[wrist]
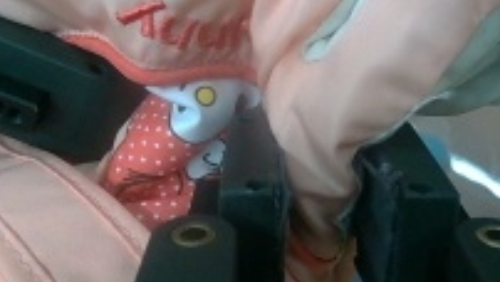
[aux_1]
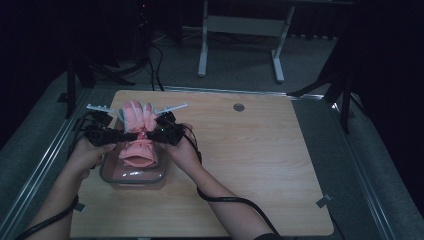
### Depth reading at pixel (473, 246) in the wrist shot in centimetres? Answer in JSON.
{"result_cm": 6.8}

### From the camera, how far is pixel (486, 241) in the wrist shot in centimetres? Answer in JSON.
{"result_cm": 6.9}

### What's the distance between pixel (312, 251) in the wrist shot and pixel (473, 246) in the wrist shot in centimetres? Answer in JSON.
{"result_cm": 3.5}

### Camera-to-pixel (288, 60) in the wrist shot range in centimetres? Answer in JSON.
{"result_cm": 8.6}

